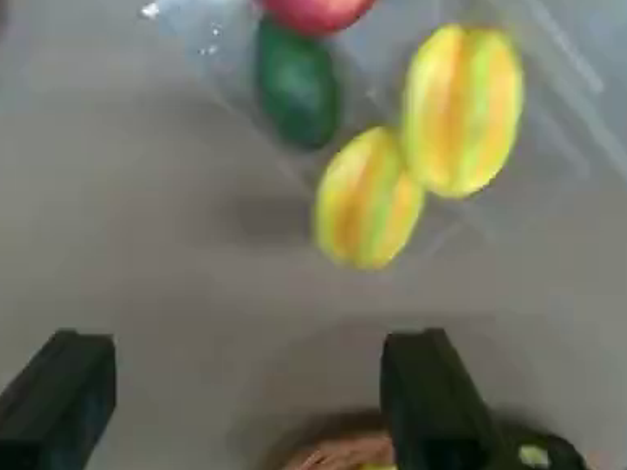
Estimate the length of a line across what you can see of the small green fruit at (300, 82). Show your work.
True span ≈ 5.6 cm
Endpoints: (255, 82), (339, 82)
Span in pixels = 339 - 255 = 84 px
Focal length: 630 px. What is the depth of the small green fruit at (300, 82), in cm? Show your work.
Depth = focal length * true span / span in pixels = 630 * 5.6 / 84 = 42.0 cm
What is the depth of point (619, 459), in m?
0.593
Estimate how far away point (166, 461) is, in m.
0.556
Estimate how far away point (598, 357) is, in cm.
56.7
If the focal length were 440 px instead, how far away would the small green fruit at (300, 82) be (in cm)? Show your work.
Depth = focal length * true span / span in pixels = 440 * 5.6 / 84 = 29.3 cm
